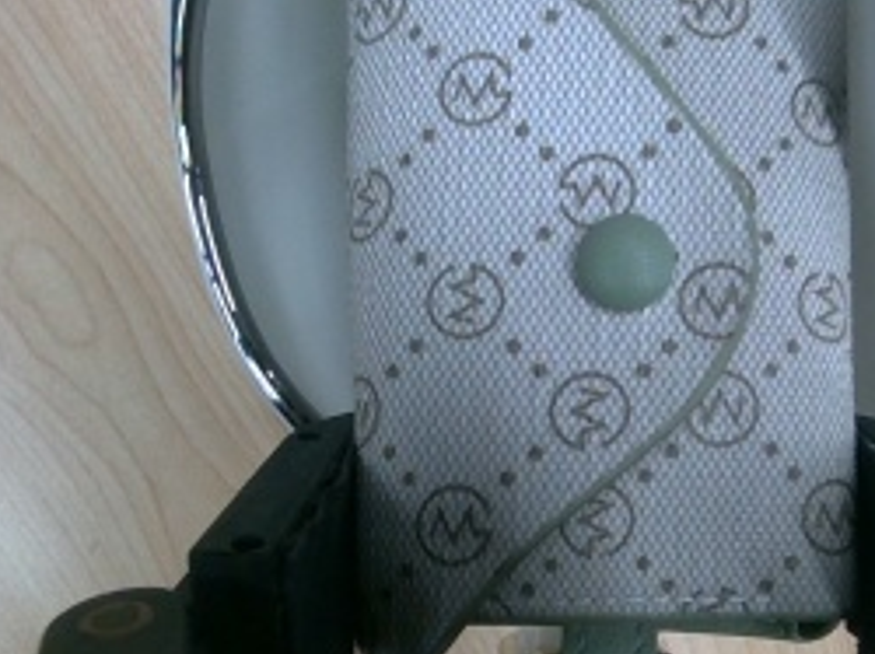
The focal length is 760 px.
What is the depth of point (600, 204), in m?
0.08
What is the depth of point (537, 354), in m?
0.08
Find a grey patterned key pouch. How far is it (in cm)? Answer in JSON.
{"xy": [603, 396], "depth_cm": 7.7}
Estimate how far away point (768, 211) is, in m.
0.08
